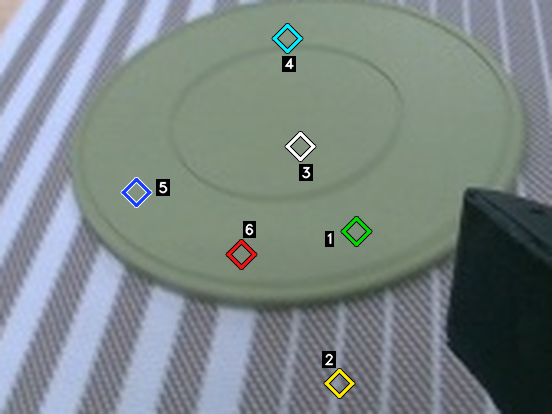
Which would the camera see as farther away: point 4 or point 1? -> point 4
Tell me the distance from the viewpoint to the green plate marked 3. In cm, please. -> 25.4 cm
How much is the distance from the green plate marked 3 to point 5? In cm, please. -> 6.0 cm
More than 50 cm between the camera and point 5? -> nope
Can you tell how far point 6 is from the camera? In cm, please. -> 22.5 cm
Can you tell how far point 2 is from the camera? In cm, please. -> 19.9 cm
